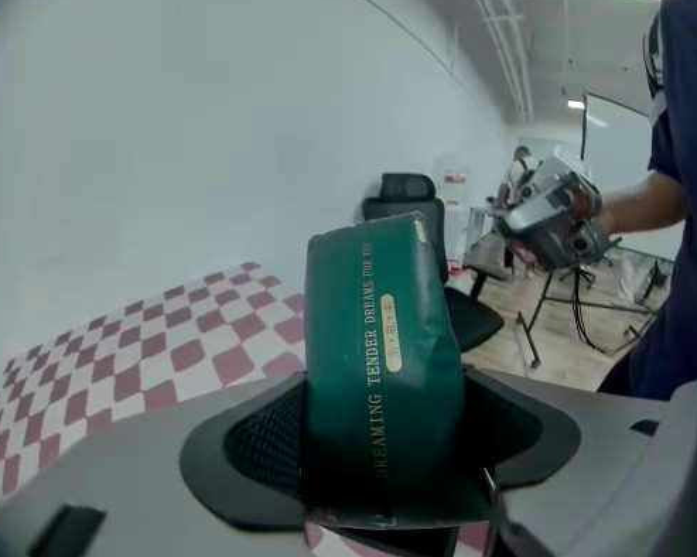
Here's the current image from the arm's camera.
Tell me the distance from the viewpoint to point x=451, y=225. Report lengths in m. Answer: 1.54 m
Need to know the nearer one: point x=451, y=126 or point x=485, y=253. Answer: point x=451, y=126
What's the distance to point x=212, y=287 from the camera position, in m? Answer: 0.64 m
